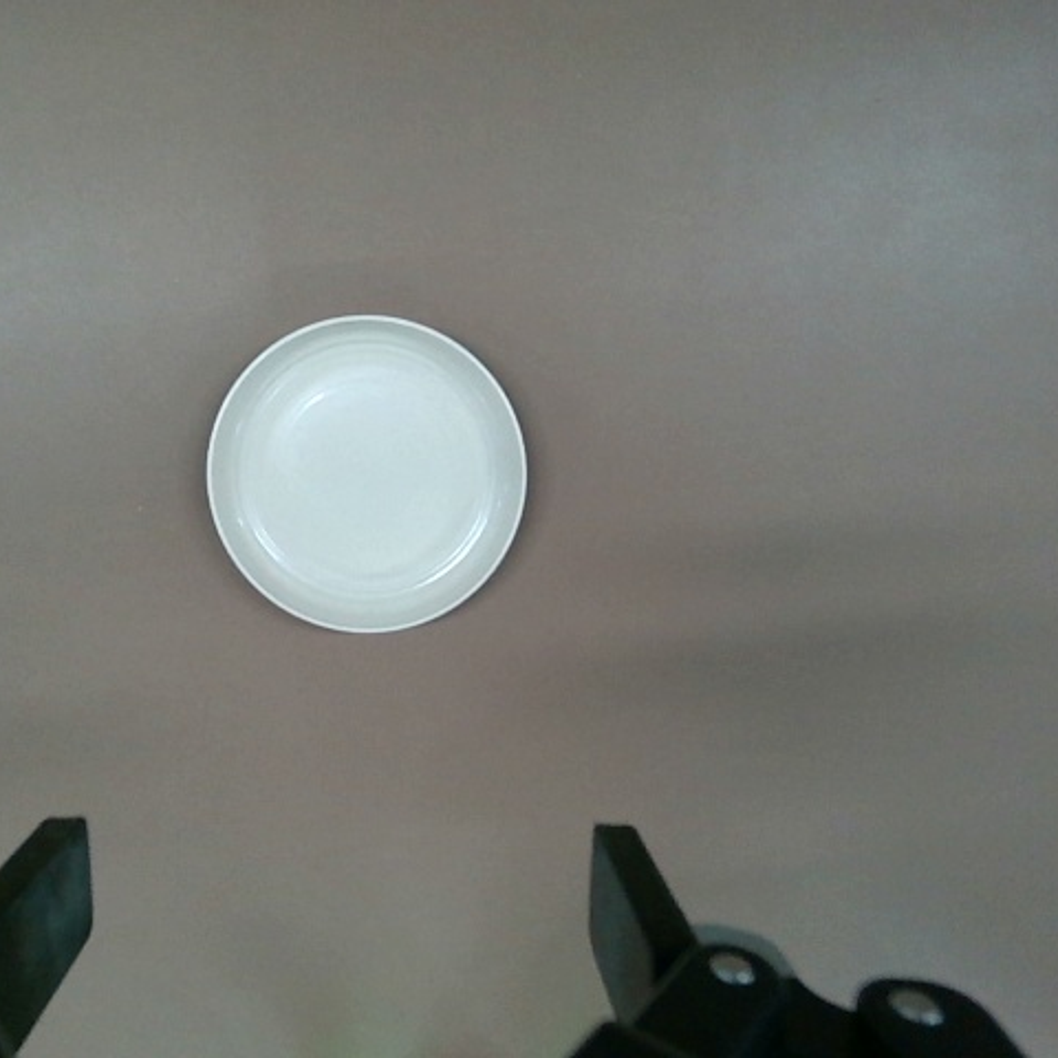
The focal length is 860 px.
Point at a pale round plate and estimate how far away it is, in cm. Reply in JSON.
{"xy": [366, 457], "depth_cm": 55.0}
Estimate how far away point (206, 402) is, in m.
0.55
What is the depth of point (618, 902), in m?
0.13
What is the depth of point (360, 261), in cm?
53.2
